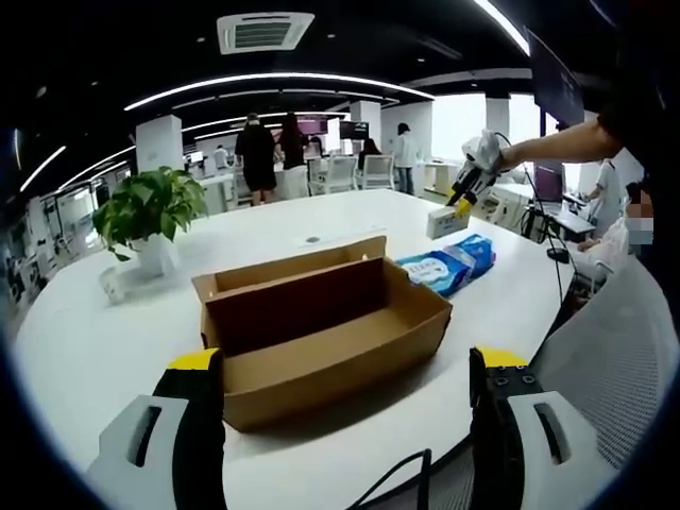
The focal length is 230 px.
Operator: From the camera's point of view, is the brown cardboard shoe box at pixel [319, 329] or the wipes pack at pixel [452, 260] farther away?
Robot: The wipes pack.
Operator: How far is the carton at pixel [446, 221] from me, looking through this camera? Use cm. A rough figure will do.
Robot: 47 centimeters.
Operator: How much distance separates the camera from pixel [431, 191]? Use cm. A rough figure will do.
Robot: 488 centimeters.
